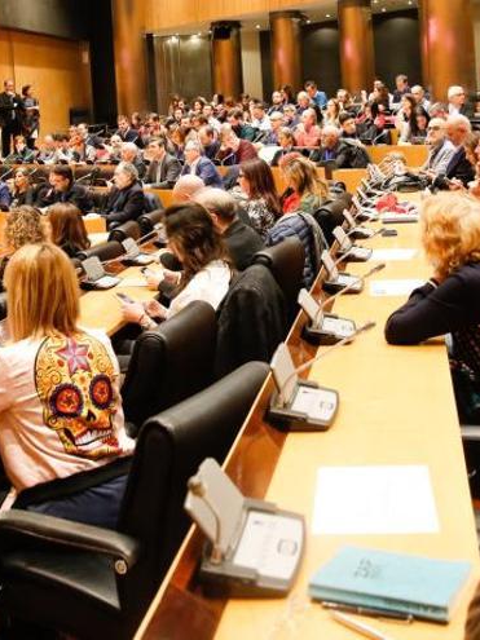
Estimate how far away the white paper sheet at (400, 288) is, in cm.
446.5
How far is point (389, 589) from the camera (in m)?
1.646
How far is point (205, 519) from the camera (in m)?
1.670
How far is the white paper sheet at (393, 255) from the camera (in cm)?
533.6
